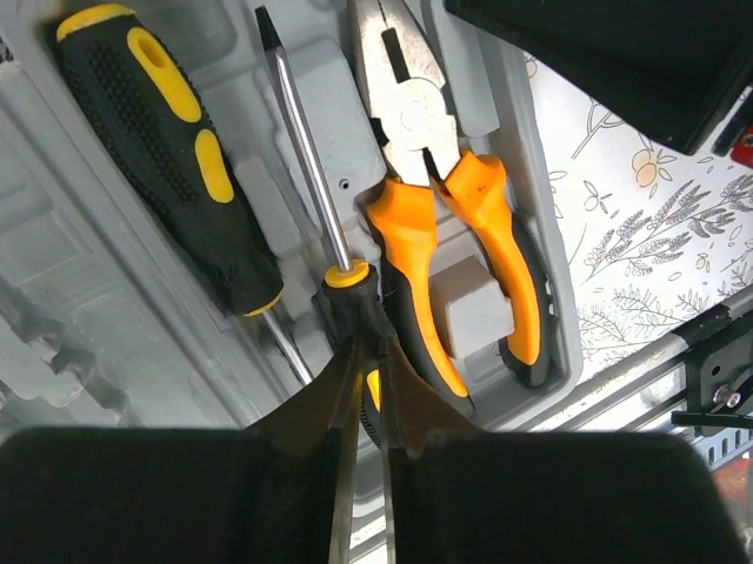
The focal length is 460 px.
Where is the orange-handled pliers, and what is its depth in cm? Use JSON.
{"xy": [398, 73], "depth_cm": 12.8}
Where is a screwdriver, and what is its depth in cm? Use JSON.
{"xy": [139, 102], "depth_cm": 10.5}
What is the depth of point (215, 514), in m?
0.030
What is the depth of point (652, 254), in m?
0.212
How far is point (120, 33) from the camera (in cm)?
10.0
